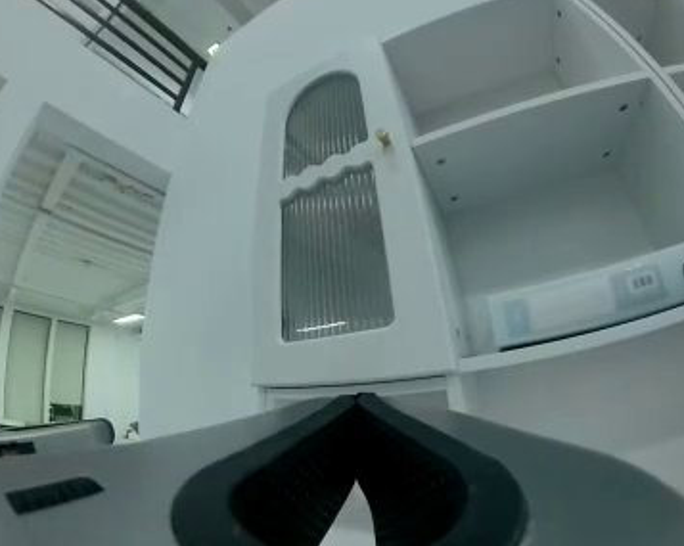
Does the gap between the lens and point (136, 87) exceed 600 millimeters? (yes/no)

yes

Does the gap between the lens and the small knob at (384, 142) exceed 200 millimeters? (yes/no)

yes

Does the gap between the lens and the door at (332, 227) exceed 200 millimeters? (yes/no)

yes

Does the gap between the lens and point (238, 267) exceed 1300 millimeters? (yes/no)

no

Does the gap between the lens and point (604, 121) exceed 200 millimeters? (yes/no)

yes

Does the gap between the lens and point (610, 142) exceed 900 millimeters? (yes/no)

no

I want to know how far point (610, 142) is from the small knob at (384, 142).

I get 421 millimeters.

